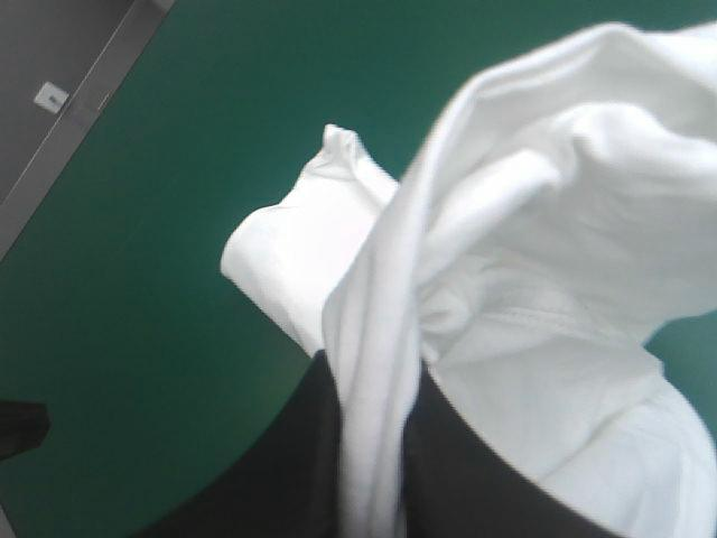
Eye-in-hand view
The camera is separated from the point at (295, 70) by 55 cm.
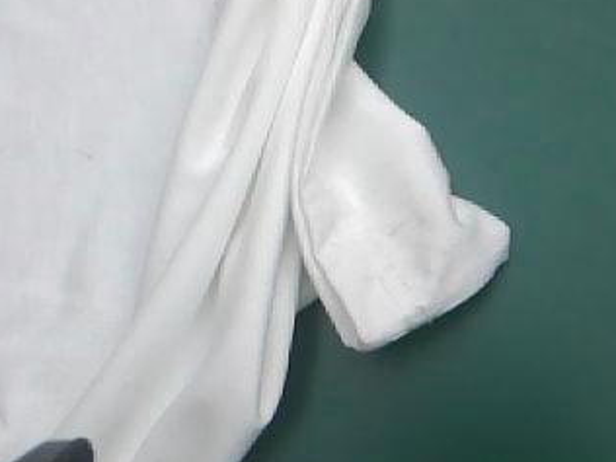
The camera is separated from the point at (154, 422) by 31 cm.
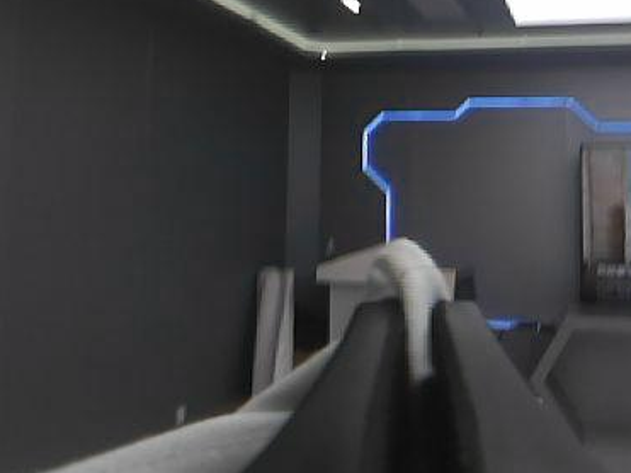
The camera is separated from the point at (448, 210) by 298 cm.
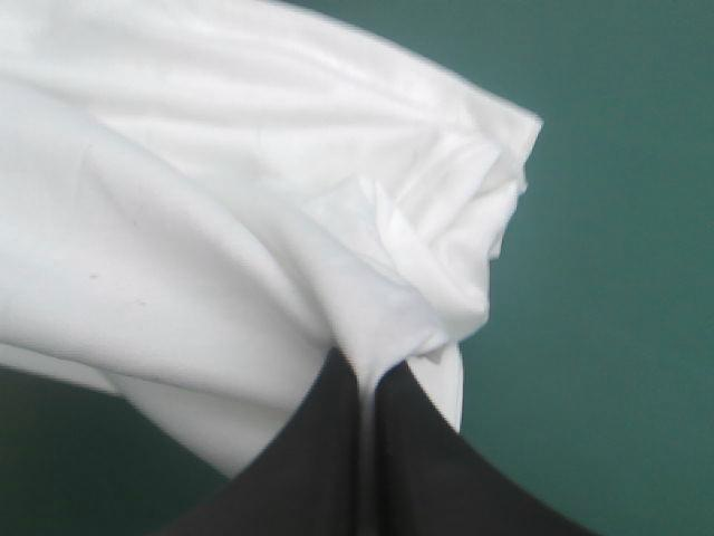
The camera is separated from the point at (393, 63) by 24 cm.
